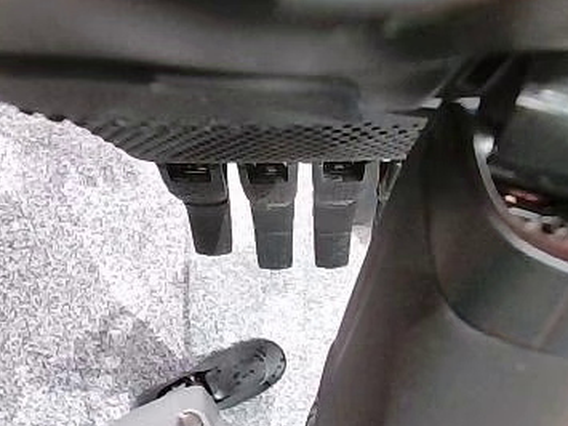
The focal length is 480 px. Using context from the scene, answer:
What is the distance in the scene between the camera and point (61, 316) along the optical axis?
1.846 feet

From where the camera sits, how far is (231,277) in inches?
23.91

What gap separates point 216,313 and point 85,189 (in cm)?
21.7

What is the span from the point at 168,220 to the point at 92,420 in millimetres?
252

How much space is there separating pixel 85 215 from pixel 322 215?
507mm

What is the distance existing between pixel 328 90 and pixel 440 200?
0.058ft

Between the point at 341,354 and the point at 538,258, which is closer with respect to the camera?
the point at 538,258

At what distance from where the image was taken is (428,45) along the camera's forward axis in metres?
0.049

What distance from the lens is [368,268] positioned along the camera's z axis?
0.223ft

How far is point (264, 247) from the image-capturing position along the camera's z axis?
0.630 ft

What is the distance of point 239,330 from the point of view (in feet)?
1.923

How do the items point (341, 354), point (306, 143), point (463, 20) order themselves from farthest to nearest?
point (306, 143), point (341, 354), point (463, 20)

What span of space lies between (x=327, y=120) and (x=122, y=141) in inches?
1.86

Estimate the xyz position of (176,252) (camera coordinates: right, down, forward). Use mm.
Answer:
(-134, 50, 606)

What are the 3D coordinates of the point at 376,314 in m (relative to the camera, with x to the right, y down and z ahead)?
(0.012, 0.014, 0.063)

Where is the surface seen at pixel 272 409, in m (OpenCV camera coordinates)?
(-0.015, 0.239, 0.562)

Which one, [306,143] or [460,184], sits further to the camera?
[306,143]

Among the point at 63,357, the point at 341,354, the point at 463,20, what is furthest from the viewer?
the point at 63,357

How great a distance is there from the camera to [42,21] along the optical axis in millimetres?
50

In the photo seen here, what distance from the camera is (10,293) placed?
563mm

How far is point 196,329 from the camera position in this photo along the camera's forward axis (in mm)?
579

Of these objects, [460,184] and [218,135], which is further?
[218,135]

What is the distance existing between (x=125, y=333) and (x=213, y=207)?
1.522 feet
